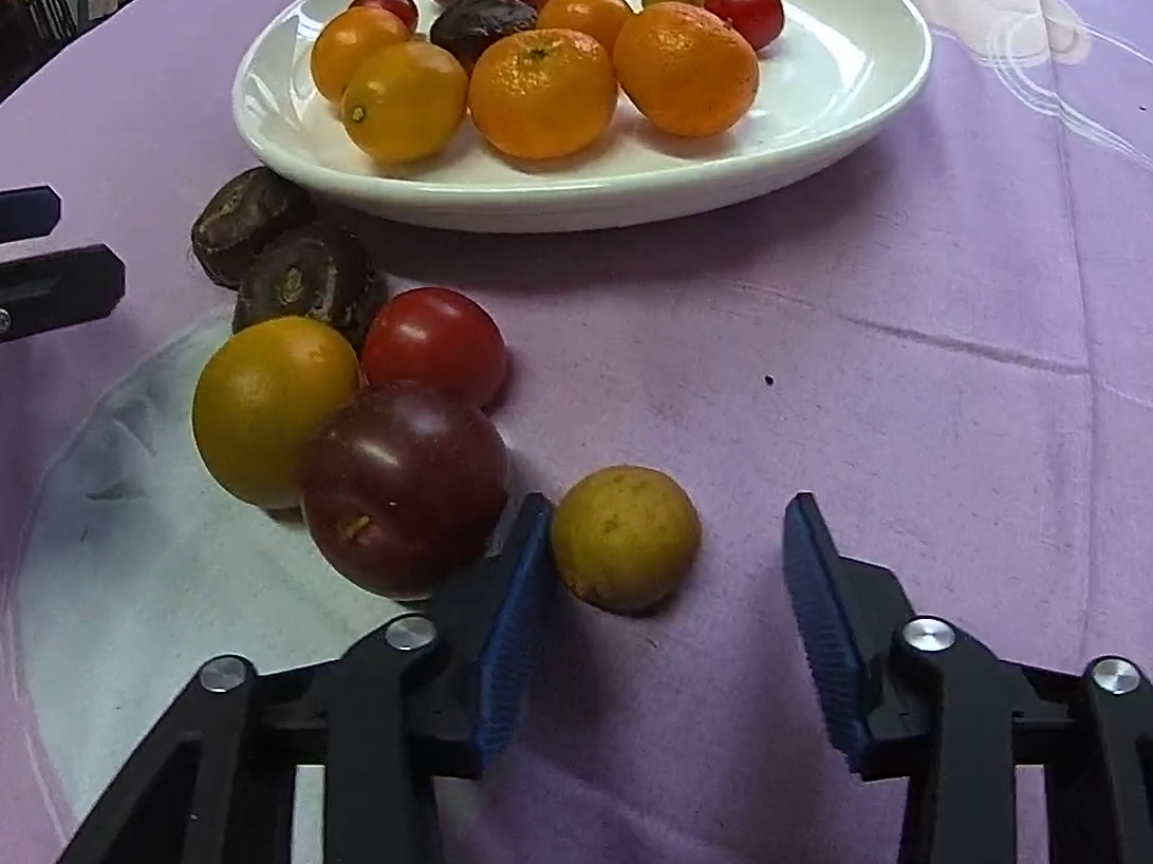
**Imagine wiping the image blank with a sideways stroke beginning at the left border. Does the purple cloth at (1094, 354) vanish ahead of the centre point?**
No

**Which horizontal direction in the camera image points from the red tomato at (431, 335) toward the yellow fruit at (625, 534): right or left?**
Right

**To centre the purple cloth at (1094, 354) in the next shot, should the wrist yaw left or right?**
Right

**Which horizontal direction in the image must a gripper holding the red tomato at (431, 335) go to deliver it to the yellow fruit at (625, 534), left or right?**
Right

